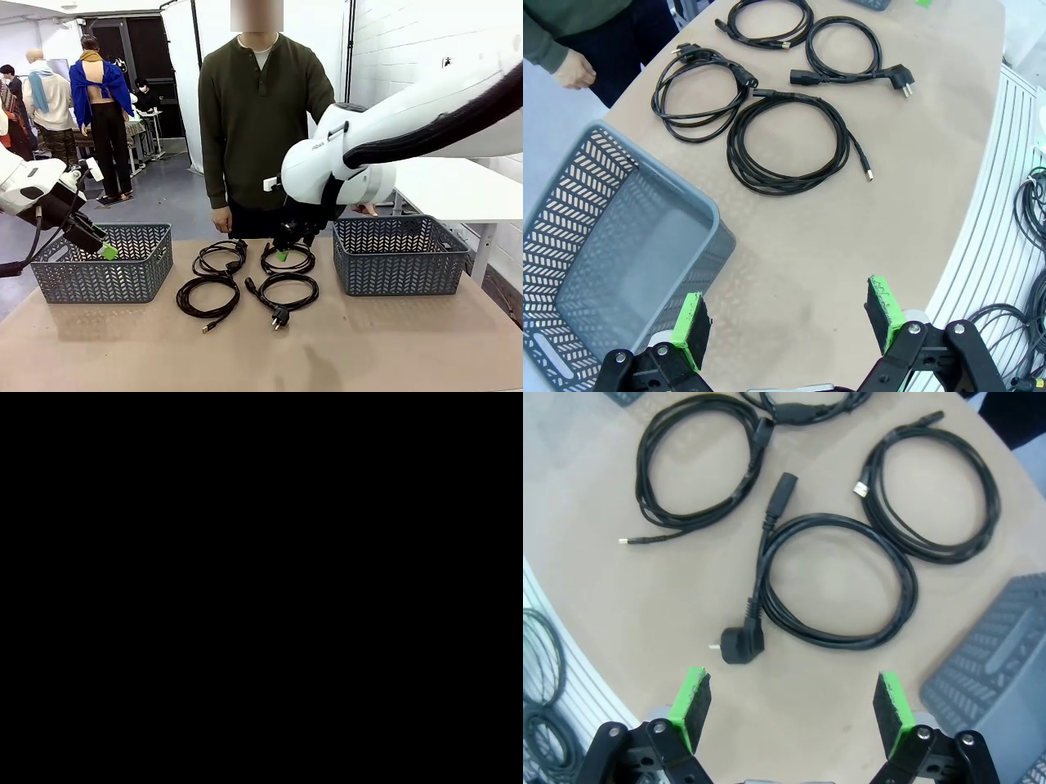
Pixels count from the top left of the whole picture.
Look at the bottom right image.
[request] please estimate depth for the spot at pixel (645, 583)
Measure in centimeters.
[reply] It's 31 cm away.
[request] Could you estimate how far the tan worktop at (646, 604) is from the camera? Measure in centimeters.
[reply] Somewhere near 31 cm.
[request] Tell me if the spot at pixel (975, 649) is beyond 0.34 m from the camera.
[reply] No.
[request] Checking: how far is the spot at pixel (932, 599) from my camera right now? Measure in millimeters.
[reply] The depth is 294 mm.
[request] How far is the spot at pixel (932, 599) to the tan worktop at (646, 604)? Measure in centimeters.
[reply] About 32 cm.
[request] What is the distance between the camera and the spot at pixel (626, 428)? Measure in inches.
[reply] Approximately 12 in.
